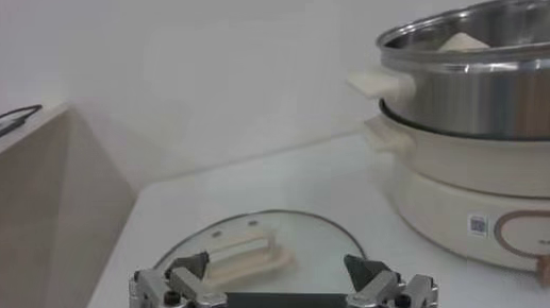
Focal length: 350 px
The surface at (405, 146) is 0.124 m above the tabletop.
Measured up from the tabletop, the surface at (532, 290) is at 0.000 m.
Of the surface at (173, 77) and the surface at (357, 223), the surface at (173, 77) is higher.
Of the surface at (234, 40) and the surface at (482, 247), the surface at (482, 247) is lower.
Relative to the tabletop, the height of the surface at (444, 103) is 0.175 m.
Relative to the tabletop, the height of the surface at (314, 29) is 0.213 m.
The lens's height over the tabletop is 0.296 m.
